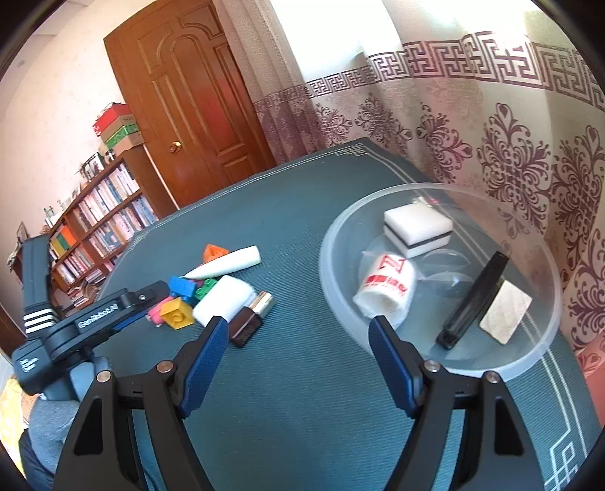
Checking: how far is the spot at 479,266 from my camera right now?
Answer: 17.5 cm.
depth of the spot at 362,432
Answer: 11.9 cm.
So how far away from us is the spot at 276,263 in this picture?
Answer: 27.8 cm.
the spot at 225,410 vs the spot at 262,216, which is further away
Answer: The spot at 262,216.
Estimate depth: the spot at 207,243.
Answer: 38.6 cm.
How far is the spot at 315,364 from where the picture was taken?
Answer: 17.1 cm.
